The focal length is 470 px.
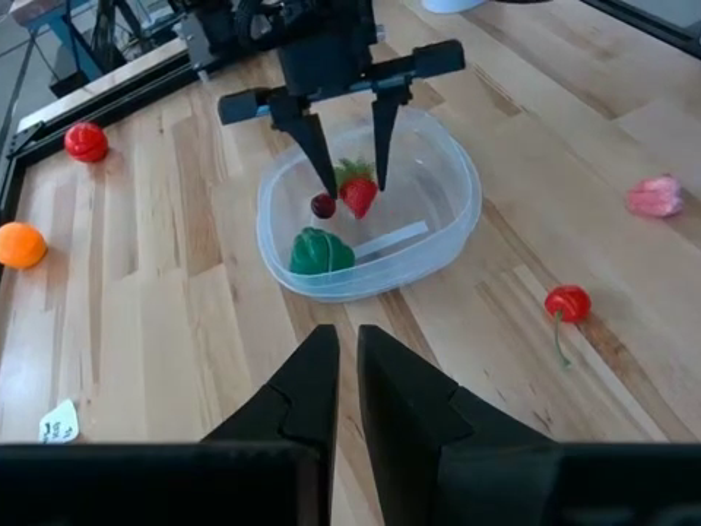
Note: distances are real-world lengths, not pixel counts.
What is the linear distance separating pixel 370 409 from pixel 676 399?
255 mm

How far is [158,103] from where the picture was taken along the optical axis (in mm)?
665

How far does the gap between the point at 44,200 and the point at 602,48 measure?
2.185ft

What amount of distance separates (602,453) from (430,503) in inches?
1.26

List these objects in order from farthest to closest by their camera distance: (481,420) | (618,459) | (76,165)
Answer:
1. (76,165)
2. (481,420)
3. (618,459)

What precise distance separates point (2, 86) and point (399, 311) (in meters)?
4.344

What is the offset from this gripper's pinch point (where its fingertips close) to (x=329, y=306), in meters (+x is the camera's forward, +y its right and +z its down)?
(0.262, -0.018, 0.014)

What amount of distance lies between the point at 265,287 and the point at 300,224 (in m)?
0.068

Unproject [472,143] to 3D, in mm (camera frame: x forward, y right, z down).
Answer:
(433, 108, -106)

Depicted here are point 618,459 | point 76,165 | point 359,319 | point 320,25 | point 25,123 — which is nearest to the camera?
point 618,459

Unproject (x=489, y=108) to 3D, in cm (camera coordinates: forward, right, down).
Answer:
(45.5, 12.9, -14.4)

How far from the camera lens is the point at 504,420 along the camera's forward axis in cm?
6.6

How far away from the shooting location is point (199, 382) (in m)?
0.361

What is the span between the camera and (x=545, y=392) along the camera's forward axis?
11.45 inches

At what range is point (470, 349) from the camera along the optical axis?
319 mm

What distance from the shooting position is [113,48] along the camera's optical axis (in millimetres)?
1616

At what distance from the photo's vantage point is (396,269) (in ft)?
1.124

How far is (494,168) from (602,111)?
0.102m

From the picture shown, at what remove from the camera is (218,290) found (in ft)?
1.354

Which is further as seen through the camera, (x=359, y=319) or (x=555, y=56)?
(x=555, y=56)

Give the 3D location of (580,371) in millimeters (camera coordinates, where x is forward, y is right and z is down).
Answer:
(293, 137, 65)

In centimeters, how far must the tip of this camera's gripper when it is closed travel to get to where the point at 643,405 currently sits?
23.7

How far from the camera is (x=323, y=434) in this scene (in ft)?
0.200

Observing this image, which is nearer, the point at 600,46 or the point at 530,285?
the point at 530,285

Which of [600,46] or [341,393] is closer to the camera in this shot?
[341,393]

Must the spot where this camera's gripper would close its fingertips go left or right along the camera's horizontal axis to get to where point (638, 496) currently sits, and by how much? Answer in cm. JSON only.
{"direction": "right", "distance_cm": 2.2}

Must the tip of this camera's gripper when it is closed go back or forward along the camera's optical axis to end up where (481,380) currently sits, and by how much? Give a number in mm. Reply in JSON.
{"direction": "forward", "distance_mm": 196}
